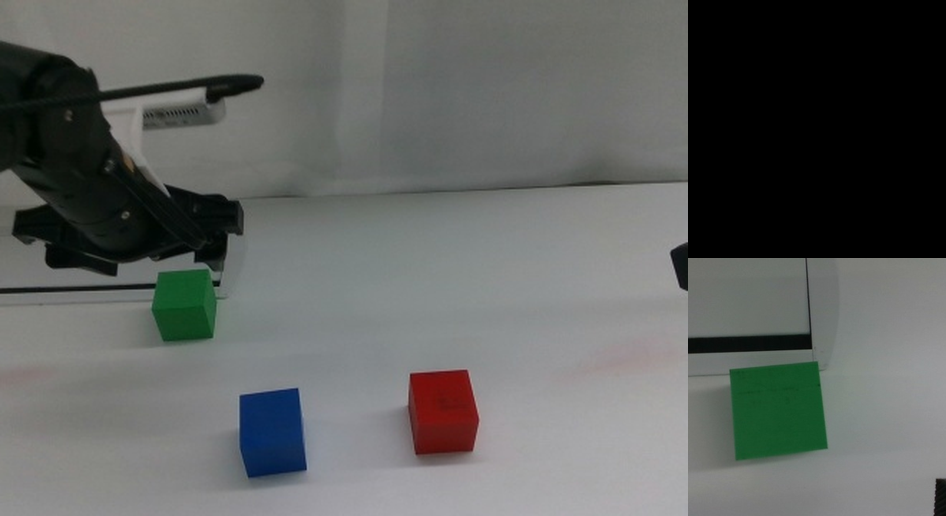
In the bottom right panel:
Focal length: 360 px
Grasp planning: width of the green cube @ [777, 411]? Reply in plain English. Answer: To fit around the green cube @ [777, 411], the fingers should spread 5.1 centimetres.
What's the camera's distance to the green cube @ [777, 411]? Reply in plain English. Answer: From the lens, the green cube @ [777, 411] is about 20.6 centimetres away.
